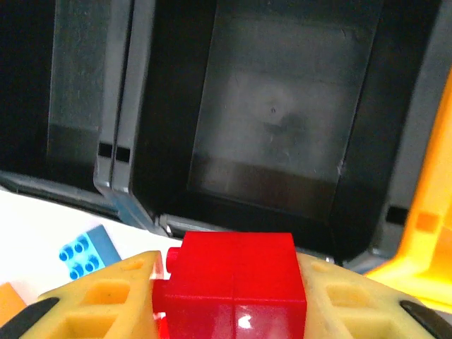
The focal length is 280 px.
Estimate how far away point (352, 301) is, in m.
0.070
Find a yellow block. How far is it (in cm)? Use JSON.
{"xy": [11, 304], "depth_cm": 24.5}
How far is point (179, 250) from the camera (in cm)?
8.6
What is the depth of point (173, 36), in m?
0.132
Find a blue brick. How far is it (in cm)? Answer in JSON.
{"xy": [92, 252], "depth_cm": 20.6}
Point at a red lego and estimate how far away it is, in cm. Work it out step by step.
Position in the image: (234, 286)
Edge pixels: (154, 285), (303, 285)
Apparent size = 303 - 154 = 149 px
Physical size ~ 3.8 cm
Distance from the camera = focal length * physical size / apparent size = 280 * 3.8 / 149 = 7.1 cm
